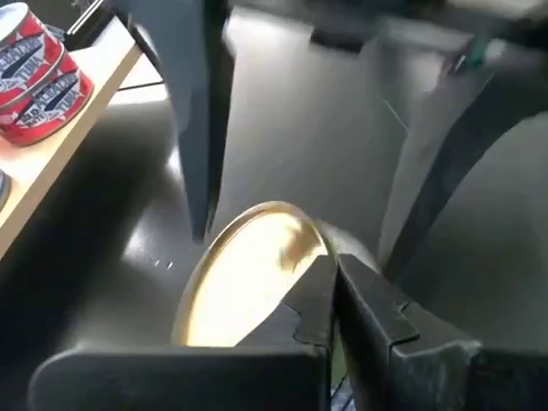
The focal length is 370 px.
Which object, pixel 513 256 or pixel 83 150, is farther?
pixel 83 150

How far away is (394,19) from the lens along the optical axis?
0.337 feet

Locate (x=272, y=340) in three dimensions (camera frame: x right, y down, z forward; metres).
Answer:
(0.000, 0.022, 0.060)

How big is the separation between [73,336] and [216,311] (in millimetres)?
141

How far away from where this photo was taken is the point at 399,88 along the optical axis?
240 millimetres

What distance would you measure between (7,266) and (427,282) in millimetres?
298

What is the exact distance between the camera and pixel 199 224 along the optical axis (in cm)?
12.3

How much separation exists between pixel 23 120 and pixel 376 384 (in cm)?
30.2

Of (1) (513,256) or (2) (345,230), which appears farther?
(2) (345,230)

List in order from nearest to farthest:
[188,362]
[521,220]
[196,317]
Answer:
[188,362], [196,317], [521,220]

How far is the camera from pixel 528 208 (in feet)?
0.531

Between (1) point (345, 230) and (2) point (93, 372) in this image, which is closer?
(2) point (93, 372)

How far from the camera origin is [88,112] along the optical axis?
298mm

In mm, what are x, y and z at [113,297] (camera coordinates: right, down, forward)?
(-97, 56, 231)

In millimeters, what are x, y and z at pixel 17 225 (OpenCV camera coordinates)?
(-167, 13, 254)

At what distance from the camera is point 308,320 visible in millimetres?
66

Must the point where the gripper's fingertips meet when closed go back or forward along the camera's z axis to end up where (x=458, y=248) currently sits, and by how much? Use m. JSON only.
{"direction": "forward", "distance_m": 0.056}

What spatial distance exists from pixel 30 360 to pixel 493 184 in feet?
0.910

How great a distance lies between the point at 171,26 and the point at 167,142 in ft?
0.699

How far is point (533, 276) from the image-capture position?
0.476 ft

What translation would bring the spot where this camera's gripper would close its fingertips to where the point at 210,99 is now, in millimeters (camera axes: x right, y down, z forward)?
(-38, -51, 4)

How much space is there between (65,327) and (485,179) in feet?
0.834

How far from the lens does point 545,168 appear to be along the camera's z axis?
169 millimetres

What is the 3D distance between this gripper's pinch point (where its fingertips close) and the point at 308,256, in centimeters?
1.1

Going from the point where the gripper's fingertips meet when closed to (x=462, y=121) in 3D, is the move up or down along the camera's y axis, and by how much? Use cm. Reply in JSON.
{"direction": "up", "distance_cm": 4.5}

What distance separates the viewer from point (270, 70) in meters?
0.309

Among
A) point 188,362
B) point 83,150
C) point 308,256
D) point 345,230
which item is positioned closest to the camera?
point 188,362
